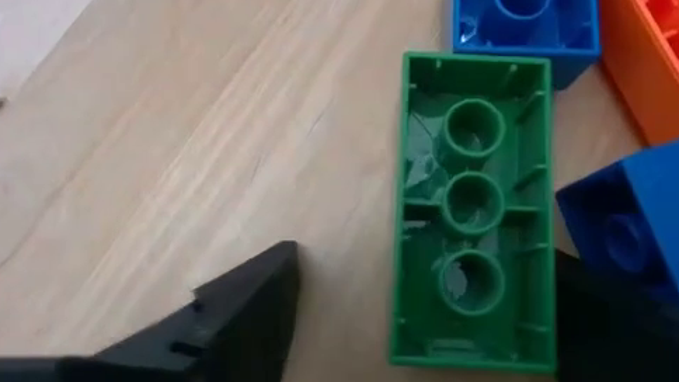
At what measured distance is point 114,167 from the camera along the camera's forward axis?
119 mm

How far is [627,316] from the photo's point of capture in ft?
0.22

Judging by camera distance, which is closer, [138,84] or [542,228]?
[542,228]

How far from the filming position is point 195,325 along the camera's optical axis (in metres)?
0.07

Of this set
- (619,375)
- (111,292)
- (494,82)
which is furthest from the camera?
(111,292)

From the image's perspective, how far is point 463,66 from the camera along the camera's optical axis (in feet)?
0.29

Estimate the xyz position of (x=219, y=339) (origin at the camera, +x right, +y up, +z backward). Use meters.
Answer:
(-0.017, -0.021, -0.066)

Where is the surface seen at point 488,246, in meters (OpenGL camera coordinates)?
(0.030, -0.011, -0.090)

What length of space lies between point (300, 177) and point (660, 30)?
8.7 cm

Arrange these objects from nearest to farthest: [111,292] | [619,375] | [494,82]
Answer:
1. [619,375]
2. [494,82]
3. [111,292]

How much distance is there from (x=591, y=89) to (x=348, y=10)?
0.07 metres

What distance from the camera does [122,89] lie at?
0.403 feet

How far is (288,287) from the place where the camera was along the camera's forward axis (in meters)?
0.10

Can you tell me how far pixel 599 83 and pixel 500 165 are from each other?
0.04m

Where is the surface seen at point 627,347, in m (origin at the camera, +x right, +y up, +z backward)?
(0.044, -0.024, -0.066)

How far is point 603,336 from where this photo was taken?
7.1 centimetres

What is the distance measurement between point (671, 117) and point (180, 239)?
11.7cm

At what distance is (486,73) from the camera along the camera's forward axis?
0.09 m

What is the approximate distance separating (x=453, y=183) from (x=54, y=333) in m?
0.10

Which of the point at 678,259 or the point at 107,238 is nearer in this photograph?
the point at 678,259

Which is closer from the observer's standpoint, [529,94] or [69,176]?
[529,94]

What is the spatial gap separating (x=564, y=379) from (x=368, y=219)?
5.4 cm

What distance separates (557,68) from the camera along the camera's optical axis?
0.325ft
